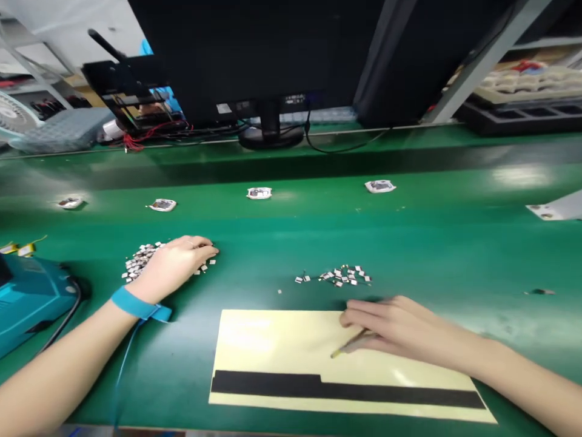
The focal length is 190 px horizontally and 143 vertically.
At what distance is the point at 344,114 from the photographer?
2.076 feet

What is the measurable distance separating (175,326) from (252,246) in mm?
175

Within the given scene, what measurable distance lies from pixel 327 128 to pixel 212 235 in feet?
1.841

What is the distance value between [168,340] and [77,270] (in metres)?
0.222

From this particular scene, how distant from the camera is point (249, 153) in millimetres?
654

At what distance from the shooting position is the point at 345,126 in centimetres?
62.2

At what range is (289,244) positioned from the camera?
1.019 ft

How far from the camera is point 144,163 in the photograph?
0.637m

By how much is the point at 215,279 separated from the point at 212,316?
0.063 metres

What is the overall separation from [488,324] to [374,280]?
12.8 cm

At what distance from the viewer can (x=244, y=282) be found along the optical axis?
0.885 ft

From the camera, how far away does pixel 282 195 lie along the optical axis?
1.364ft

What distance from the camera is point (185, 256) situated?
223 millimetres

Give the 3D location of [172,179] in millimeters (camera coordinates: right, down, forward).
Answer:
(-495, -217, 717)

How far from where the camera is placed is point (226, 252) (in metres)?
0.298

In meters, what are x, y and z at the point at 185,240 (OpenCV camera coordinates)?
(-0.151, 0.043, 0.249)

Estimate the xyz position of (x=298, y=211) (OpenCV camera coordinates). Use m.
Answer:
(0.013, -0.017, 0.375)
